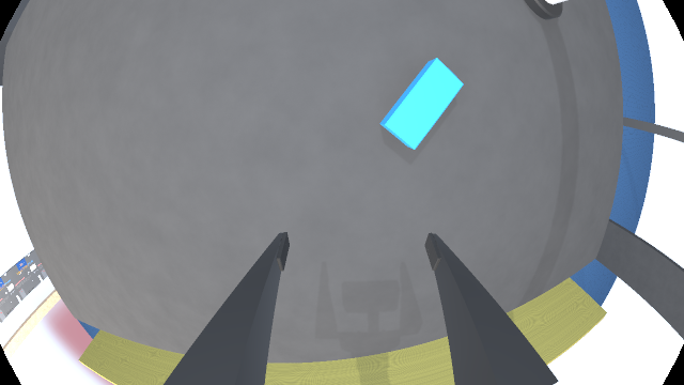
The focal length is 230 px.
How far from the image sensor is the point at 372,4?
0.175 metres

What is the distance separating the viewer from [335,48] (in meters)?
0.190

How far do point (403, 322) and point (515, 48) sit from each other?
16.15 inches

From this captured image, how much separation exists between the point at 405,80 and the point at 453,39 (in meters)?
0.078

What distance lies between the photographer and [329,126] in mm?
215

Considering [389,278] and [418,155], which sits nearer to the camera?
[418,155]

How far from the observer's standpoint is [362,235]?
255 millimetres

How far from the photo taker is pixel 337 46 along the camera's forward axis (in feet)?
0.621

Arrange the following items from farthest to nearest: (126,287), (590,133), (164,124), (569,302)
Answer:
(569,302), (126,287), (590,133), (164,124)

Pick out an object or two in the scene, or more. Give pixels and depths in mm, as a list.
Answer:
- block (422,103): 188 mm

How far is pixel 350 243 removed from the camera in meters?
0.257

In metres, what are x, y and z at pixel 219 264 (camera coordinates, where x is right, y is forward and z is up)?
(-0.157, 0.260, -0.092)

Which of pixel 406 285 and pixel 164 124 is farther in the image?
pixel 406 285

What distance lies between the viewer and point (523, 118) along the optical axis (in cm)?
21.7

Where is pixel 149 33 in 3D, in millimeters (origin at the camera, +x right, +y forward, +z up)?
(-227, 160, 187)

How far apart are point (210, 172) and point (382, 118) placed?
18.7 centimetres

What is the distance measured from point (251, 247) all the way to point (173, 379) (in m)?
0.211

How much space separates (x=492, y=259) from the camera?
11.12 inches
